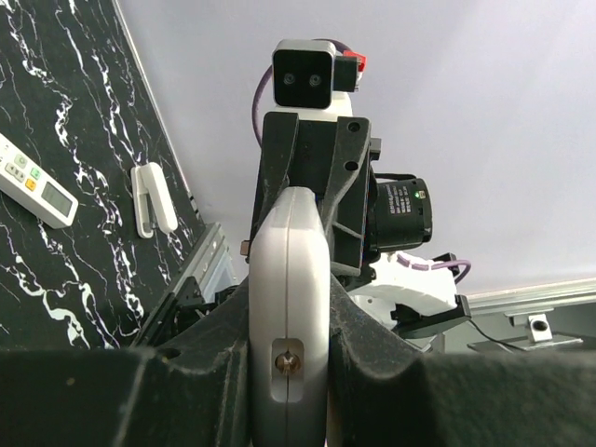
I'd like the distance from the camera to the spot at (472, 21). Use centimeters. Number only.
64.1
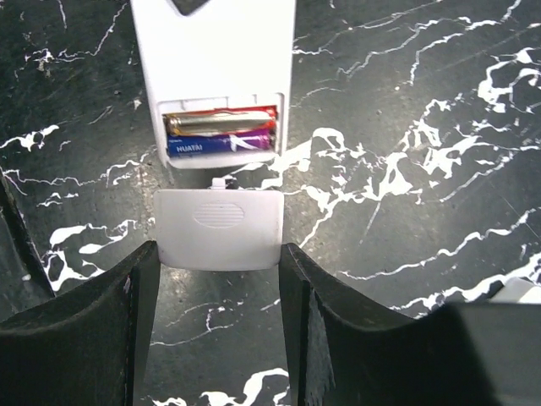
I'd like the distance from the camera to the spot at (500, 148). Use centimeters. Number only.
25.6
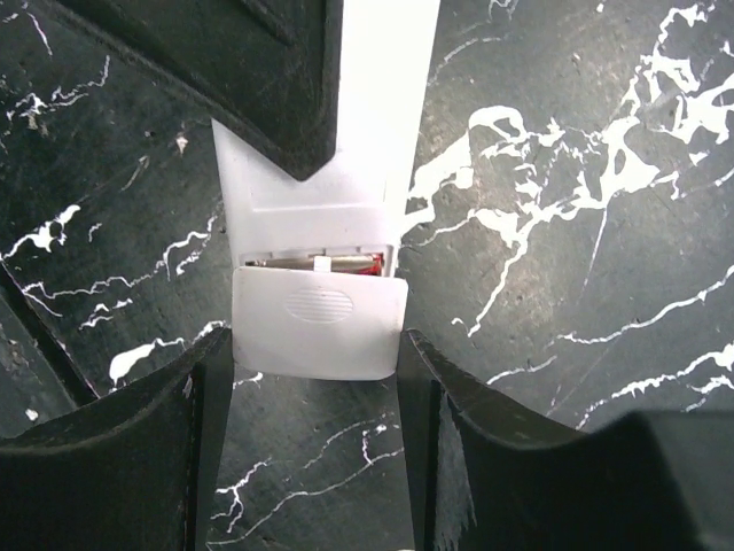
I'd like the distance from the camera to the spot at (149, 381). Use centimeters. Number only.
9.9
